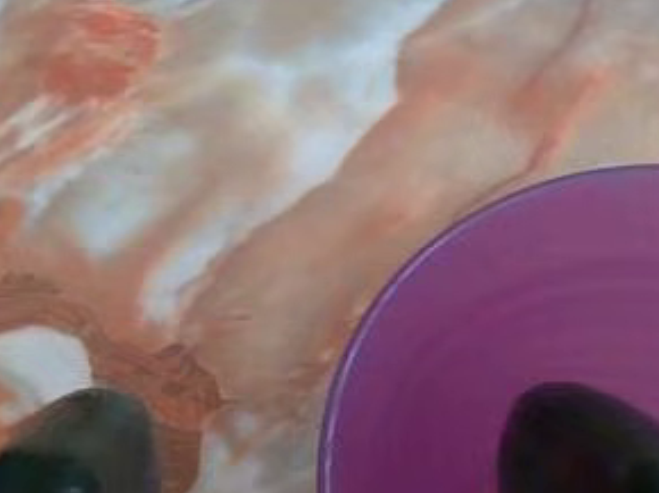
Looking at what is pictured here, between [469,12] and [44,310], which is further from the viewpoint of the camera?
[469,12]

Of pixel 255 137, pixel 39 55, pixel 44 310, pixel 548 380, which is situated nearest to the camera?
pixel 548 380

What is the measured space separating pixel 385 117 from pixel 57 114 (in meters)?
0.087

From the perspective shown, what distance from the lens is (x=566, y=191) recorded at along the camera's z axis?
0.441ft

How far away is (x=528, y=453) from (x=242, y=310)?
4.59 inches

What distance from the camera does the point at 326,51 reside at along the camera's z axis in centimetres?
25.6

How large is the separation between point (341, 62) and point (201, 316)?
0.084m

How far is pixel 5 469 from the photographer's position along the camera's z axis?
0.250 feet

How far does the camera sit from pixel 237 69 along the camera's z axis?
0.836 feet

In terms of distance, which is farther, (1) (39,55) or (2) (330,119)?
(1) (39,55)

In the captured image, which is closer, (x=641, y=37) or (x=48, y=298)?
(x=48, y=298)

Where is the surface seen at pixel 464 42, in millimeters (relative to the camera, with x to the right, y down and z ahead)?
(35, -52, 253)

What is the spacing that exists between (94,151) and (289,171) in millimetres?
52

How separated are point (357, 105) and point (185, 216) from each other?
0.174ft

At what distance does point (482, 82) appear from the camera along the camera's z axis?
0.799ft

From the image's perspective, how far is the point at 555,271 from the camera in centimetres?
13.1

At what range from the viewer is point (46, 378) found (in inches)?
7.93

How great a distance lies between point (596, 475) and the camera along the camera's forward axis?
0.272ft

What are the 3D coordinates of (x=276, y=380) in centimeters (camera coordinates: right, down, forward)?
(-1.1, 2.9, 19.7)

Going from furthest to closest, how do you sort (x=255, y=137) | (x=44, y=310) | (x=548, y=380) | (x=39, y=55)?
(x=39, y=55) → (x=255, y=137) → (x=44, y=310) → (x=548, y=380)

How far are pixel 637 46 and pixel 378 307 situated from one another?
0.155 meters

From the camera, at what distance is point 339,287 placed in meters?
0.210

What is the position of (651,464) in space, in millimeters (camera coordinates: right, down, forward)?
(27, 18, 77)
